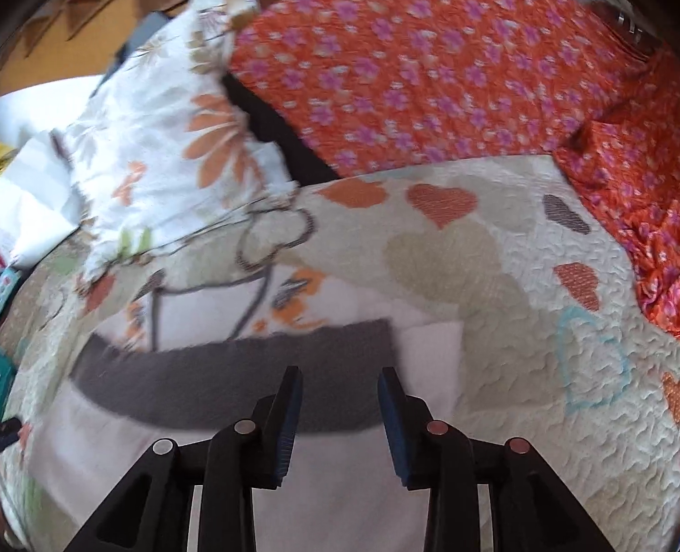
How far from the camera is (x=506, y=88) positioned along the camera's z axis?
30.9 centimetres

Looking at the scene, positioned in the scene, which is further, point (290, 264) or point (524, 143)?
point (524, 143)

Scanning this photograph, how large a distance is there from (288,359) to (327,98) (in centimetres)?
37.0

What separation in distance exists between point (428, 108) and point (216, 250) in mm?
370

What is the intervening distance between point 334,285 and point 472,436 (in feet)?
0.549

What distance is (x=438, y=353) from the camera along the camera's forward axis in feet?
0.636

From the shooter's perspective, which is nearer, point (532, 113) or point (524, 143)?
point (532, 113)

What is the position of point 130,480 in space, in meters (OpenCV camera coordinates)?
(-0.055, 0.051, 0.042)

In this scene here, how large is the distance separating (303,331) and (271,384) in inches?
2.00

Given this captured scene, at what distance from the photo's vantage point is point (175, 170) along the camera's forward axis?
0.324 meters

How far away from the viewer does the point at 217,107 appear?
0.310 metres

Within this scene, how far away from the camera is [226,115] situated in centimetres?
32.2

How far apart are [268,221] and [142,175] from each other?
22.3cm

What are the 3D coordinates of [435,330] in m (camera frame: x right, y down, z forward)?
(0.075, 0.042, 0.207)

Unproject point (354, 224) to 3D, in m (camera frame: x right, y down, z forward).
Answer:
(0.017, -0.059, 0.311)

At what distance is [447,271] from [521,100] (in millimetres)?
358

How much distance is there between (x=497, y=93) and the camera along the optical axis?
1.046 feet

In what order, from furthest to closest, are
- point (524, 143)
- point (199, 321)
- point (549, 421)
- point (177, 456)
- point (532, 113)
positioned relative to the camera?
point (524, 143) → point (532, 113) → point (199, 321) → point (549, 421) → point (177, 456)

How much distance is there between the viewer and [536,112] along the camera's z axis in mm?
323

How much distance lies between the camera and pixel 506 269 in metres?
0.230

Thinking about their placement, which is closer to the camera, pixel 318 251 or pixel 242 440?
pixel 242 440

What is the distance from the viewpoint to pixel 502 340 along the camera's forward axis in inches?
7.43

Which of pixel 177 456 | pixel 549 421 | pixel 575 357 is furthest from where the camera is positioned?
pixel 575 357
